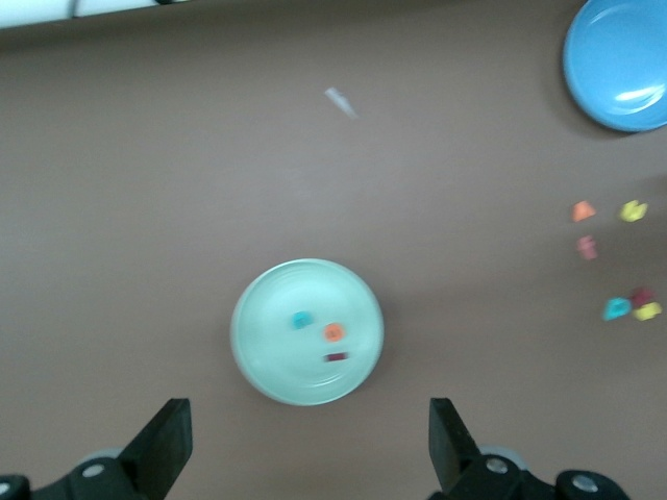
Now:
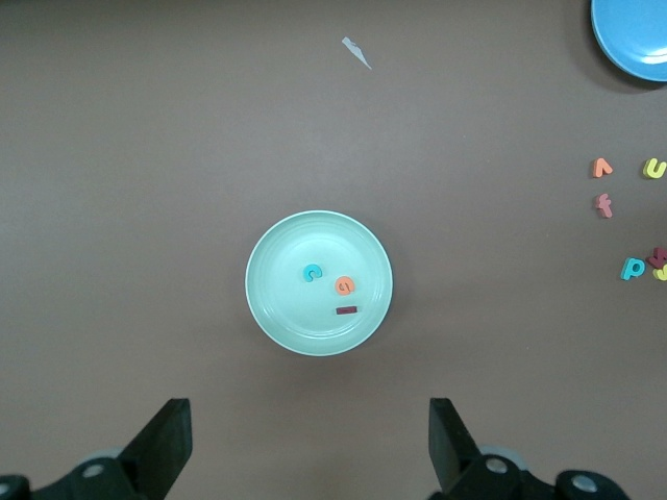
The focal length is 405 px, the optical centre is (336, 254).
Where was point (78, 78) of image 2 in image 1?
[62, 129]
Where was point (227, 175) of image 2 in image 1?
[214, 224]
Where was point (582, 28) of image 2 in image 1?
[557, 79]
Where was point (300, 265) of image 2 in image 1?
[288, 313]
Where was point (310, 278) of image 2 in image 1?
[298, 326]
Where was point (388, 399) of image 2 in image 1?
[379, 445]
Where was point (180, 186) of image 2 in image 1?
[166, 236]
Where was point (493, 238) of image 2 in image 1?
[480, 281]
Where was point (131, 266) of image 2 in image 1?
[116, 317]
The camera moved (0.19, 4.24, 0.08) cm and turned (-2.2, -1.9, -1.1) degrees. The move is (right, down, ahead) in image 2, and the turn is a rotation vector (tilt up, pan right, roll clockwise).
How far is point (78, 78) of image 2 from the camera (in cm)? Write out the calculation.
Same point in image 1: (62, 129)
Lens distortion: small
With the camera's turn undone = (62, 129) rotated by (2.2, 1.9, 1.1) degrees = (80, 110)
Disparity in y = 110 - 78 = 32 px
Pixels from centre = 110 - 254 = -144 px
Depth = (focal length × move down - pixels from centre × move ahead) / disparity = (405 × 4.24 - (-144) × 0.08) / 32 = (1717.2 - (-11.52)) / 32 = 1728.72 / 32 = 54.0 cm
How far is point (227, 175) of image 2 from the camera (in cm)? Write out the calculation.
Same point in image 1: (214, 224)
Lens distortion: small
With the camera's turn undone = (214, 224) rotated by (2.2, 1.9, 1.1) degrees = (229, 206)
Disparity in y = 206 - 175 = 31 px
Pixels from centre = 206 - 254 = -48 px
Depth = (focal length × move down - pixels from centre × move ahead) / disparity = (405 × 4.24 - (-48) × 0.08) / 31 = (1717.2 - (-3.84)) / 31 = 1721.04 / 31 = 55.5 cm
